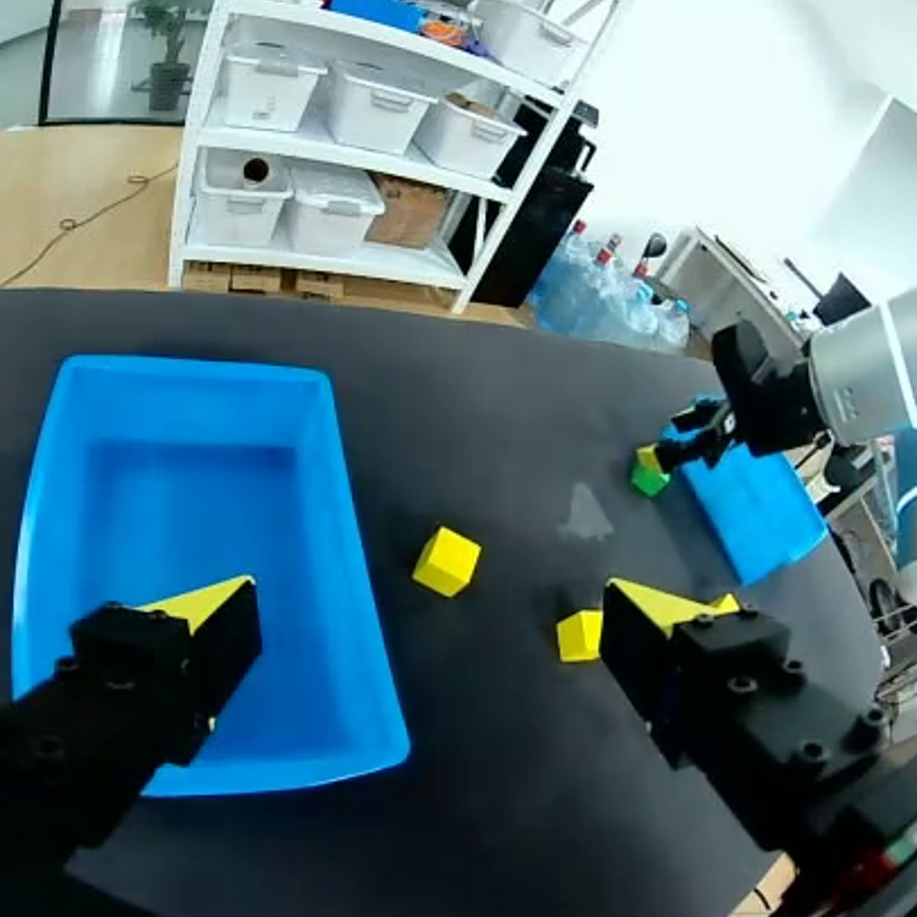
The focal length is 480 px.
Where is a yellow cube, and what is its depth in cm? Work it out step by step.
Pixel: (448, 559)
Endpoints: (434, 590), (461, 535)
Apparent span = sqrt((461 - 434)**2 + (590 - 535)**2) = 61 px
Actual span ~ 4.0 cm
Distance = focal length * actual span / apparent span = 480 * 4.0 / 61 = 31.5 cm
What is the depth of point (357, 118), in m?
1.20
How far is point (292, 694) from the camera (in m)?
0.22
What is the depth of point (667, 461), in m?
0.39
